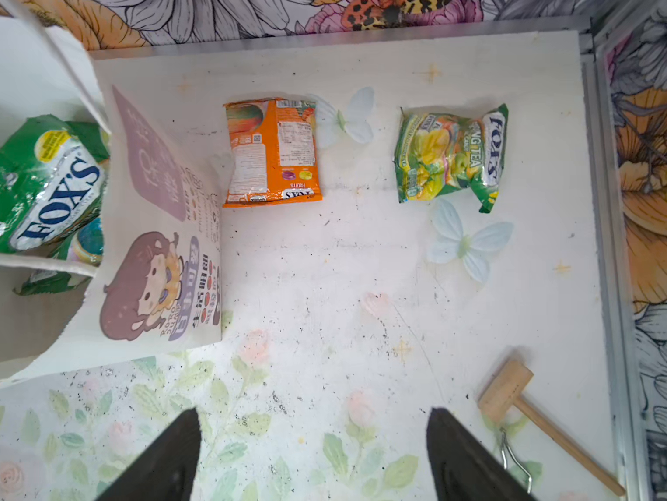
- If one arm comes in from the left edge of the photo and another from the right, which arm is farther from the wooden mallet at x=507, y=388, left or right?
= left
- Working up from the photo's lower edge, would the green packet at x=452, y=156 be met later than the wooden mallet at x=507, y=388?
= yes
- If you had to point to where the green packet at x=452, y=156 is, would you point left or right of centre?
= right
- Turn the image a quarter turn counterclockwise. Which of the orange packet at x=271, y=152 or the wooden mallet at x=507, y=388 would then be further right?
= the wooden mallet
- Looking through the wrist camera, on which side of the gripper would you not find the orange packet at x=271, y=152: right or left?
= right
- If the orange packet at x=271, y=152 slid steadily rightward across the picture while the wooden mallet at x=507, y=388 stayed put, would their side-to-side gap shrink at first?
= yes
